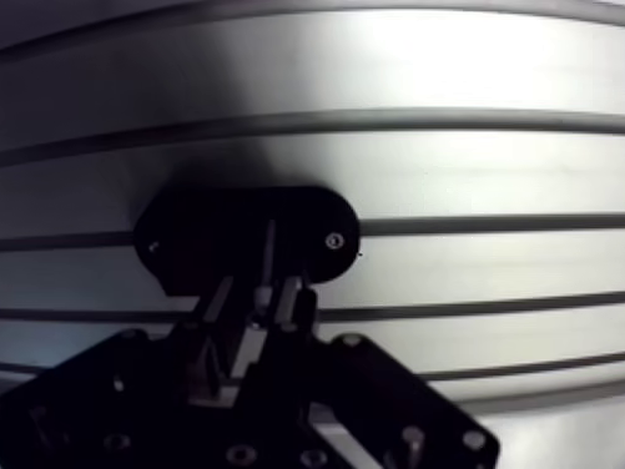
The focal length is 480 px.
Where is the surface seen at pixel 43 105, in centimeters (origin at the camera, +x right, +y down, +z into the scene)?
(-12.4, -5.9, 18.9)

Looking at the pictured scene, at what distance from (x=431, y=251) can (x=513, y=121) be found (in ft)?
0.232

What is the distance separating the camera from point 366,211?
208 millimetres

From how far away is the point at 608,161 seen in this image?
0.188m

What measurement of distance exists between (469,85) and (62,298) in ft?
0.778

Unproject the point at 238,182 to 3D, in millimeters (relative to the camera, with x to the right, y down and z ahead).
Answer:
(-32, -22, 205)

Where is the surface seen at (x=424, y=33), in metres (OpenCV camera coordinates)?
(0.042, -0.077, 0.168)

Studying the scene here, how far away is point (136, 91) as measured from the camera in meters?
0.186

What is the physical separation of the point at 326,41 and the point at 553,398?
0.812ft

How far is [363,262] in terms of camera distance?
0.732 ft

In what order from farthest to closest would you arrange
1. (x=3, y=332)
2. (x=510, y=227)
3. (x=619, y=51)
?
(x=3, y=332)
(x=510, y=227)
(x=619, y=51)

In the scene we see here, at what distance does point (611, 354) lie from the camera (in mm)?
252

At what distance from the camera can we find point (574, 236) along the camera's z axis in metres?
0.209

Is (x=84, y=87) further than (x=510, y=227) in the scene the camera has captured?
No

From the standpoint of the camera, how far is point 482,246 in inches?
8.46

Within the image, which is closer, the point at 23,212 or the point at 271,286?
the point at 271,286

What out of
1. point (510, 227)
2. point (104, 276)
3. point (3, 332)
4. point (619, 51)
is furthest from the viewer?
point (3, 332)

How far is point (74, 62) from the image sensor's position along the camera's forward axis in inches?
7.06

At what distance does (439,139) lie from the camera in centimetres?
19.0

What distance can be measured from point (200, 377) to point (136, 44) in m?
0.133

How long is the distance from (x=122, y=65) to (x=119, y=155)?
4.1cm

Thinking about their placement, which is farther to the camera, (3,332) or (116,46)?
(3,332)

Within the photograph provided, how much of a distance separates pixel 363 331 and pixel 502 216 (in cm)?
9.2
